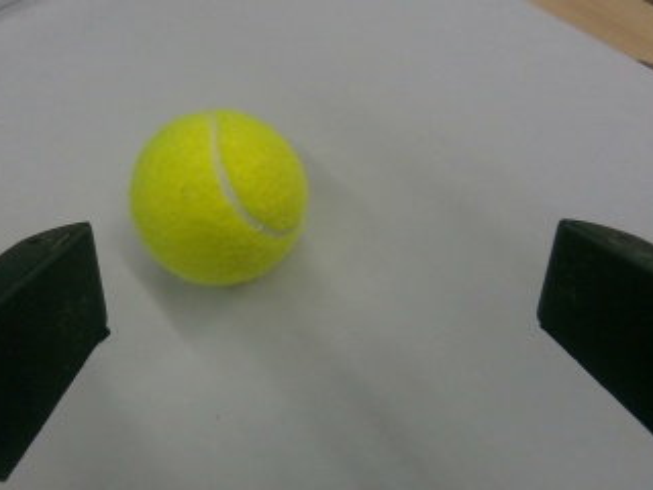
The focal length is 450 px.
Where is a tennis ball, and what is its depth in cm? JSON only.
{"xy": [219, 199], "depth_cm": 14.3}
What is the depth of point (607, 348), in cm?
7.5
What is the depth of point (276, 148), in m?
0.157
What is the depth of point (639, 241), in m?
0.076
